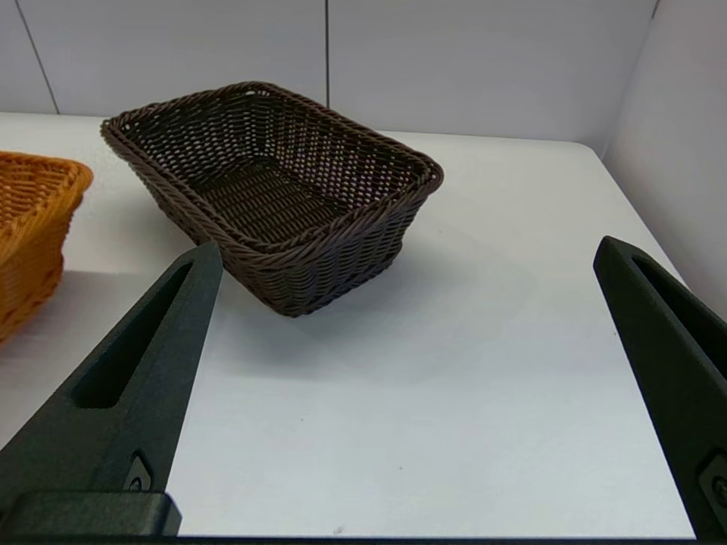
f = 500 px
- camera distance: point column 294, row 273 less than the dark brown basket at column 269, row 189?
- yes
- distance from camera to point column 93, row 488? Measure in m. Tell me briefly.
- I'd say 0.063 m.
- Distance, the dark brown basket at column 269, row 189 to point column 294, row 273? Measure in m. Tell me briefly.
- 0.225 m or so.
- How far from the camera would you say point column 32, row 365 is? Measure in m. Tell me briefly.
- Estimated at 0.359 m.
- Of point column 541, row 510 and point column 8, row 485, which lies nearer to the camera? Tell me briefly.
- The nearer one is point column 8, row 485.
